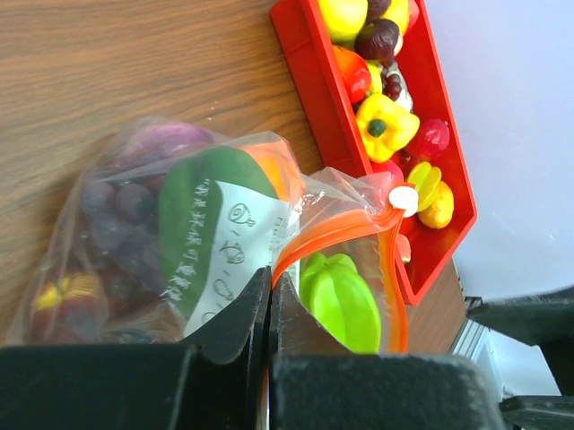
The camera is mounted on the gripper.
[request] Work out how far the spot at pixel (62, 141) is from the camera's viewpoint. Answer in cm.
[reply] The camera is 27.1 centimeters from the spot at pixel (62, 141).
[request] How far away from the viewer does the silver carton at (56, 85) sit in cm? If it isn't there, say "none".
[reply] none
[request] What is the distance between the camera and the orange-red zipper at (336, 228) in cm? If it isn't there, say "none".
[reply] It's 14.3 centimeters away.
